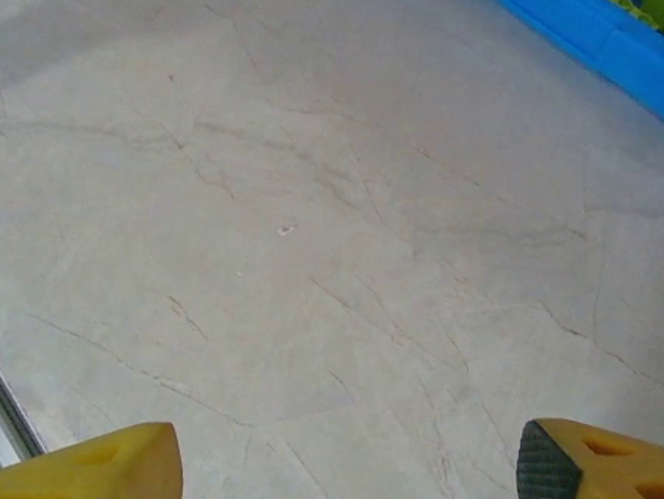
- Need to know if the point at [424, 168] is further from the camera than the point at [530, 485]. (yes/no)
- Yes.
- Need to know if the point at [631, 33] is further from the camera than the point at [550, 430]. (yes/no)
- Yes.
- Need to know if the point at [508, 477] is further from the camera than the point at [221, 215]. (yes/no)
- No.
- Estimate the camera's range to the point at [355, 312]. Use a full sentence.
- In this image, the depth of the point at [355, 312] is roughly 322 mm.
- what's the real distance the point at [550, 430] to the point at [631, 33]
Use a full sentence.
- The actual distance between the point at [550, 430] and the point at [631, 33] is close to 289 mm.
